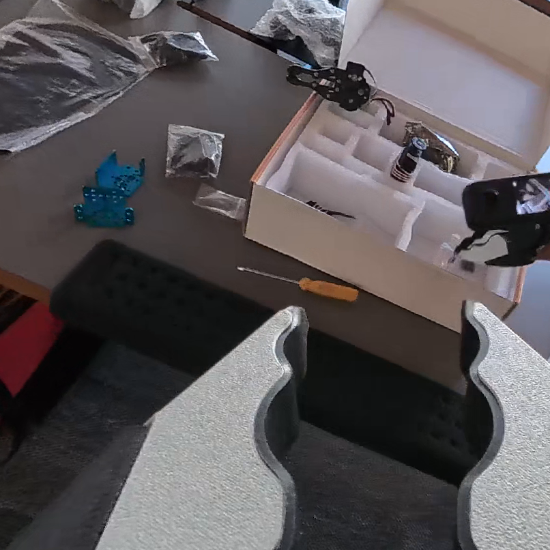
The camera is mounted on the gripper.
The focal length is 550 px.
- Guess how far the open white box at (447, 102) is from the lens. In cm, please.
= 84.5
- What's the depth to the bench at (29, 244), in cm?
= 64.8
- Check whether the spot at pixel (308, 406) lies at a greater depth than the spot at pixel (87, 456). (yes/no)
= No
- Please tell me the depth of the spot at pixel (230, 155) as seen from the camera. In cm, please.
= 80.1
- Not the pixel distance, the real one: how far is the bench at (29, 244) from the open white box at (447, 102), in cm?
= 59.5
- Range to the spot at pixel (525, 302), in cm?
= 71.5
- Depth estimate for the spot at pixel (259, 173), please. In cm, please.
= 65.7
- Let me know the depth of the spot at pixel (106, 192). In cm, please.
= 68.9
